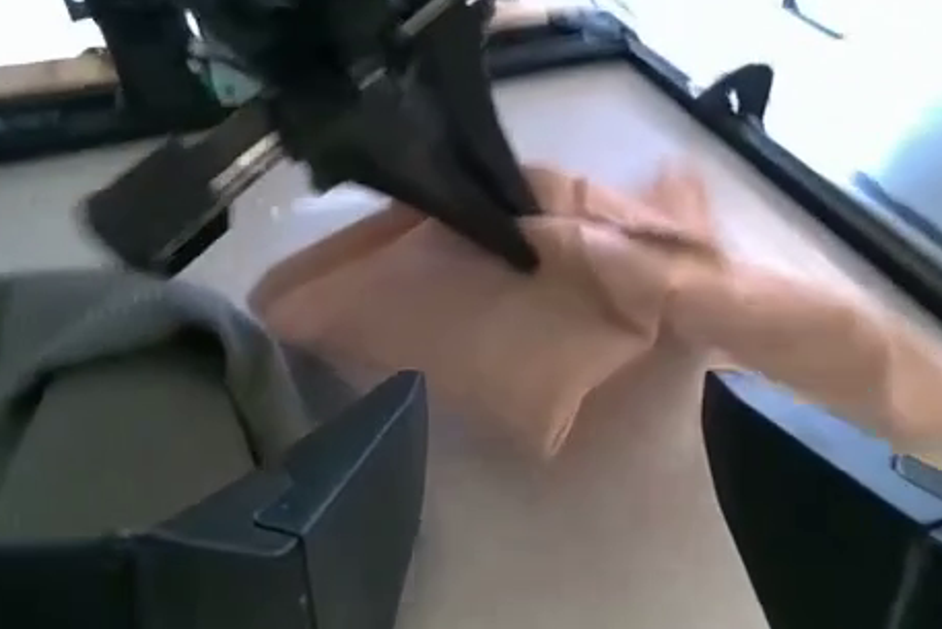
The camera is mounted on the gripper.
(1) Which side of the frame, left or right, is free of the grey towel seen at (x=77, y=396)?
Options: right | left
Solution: right
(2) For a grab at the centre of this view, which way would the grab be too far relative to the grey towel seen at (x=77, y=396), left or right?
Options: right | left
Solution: right
